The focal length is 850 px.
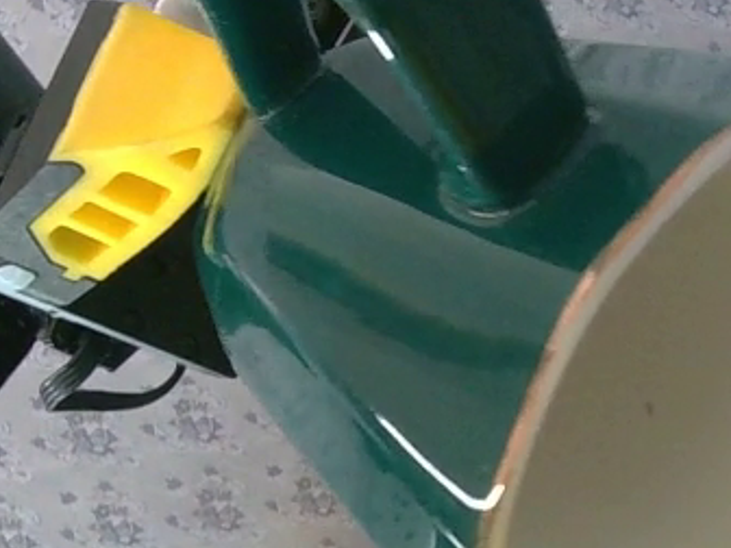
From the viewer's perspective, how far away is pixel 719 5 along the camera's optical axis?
75.1 cm

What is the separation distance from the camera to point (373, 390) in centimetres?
9.3

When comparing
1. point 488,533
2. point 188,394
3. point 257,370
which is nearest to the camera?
point 488,533

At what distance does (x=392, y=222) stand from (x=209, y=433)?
0.68 m

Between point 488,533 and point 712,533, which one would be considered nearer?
point 488,533

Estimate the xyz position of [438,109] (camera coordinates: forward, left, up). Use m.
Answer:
(0.080, -0.007, 0.015)

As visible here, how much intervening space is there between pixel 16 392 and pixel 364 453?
68.7 centimetres

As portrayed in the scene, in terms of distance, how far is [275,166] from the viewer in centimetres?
12.9

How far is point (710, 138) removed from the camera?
0.245 ft

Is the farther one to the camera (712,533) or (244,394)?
(244,394)

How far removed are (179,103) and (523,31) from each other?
9.3 centimetres

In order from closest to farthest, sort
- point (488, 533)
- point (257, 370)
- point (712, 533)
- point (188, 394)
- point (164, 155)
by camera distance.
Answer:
point (488, 533)
point (712, 533)
point (257, 370)
point (164, 155)
point (188, 394)

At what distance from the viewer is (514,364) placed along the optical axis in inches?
2.97

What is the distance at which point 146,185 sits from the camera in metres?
0.17

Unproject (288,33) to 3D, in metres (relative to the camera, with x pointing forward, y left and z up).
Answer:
(0.120, 0.010, 0.033)

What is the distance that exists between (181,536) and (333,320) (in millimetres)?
715

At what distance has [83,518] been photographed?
2.445 feet

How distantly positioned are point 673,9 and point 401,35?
2.477 feet

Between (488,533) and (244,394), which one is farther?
(244,394)

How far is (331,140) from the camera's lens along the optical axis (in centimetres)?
11.8

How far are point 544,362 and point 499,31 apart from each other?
0.100 feet

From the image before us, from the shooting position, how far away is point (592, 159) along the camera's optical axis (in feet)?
0.27

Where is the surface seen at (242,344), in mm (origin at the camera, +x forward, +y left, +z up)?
(136, 19, -11)
